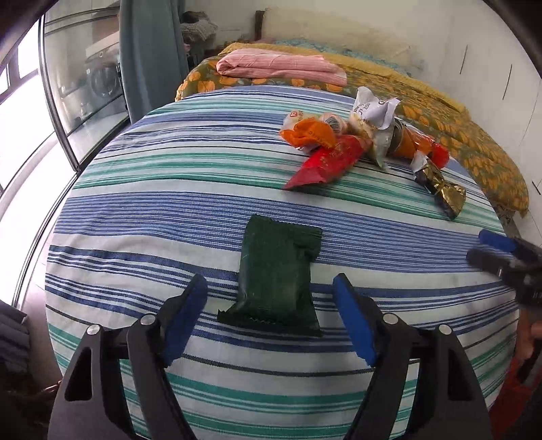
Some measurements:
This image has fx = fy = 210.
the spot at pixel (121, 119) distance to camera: 128.5 centimeters
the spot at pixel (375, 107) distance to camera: 17.6 centimeters
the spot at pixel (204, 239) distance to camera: 14.1 centimeters
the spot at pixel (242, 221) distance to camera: 15.3 centimeters
